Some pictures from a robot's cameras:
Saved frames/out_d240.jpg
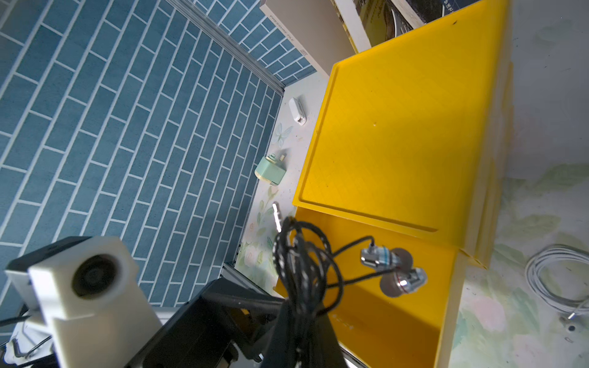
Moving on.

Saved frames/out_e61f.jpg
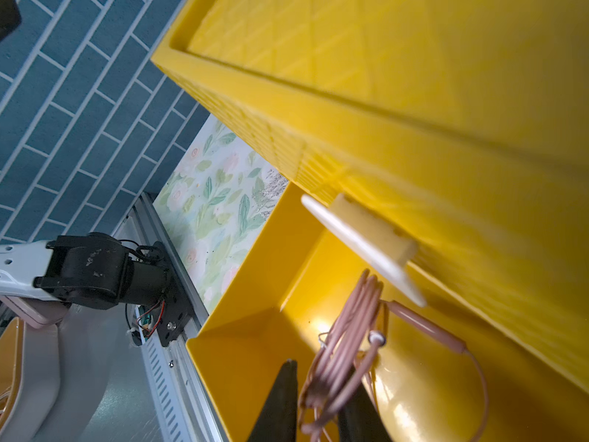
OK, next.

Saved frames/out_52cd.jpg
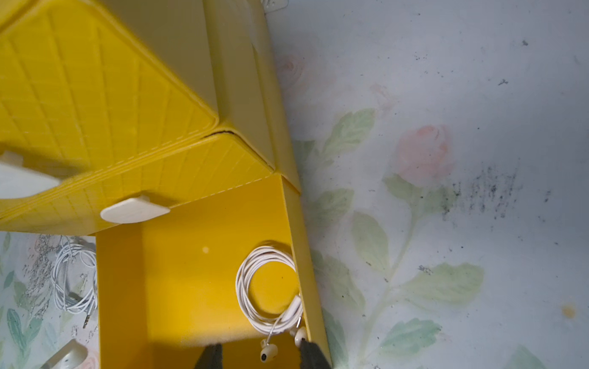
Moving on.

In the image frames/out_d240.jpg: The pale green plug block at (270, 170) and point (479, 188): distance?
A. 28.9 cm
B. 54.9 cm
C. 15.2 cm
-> B
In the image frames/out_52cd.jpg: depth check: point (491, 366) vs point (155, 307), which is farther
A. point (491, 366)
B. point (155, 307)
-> B
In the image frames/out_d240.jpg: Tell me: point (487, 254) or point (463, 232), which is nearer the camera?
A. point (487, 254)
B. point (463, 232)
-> B
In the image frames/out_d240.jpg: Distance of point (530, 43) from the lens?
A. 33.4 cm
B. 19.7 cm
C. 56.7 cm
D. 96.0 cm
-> A
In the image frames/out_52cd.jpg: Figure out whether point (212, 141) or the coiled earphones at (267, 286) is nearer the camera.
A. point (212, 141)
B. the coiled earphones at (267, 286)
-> A
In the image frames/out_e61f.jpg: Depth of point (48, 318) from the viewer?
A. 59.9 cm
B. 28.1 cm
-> A
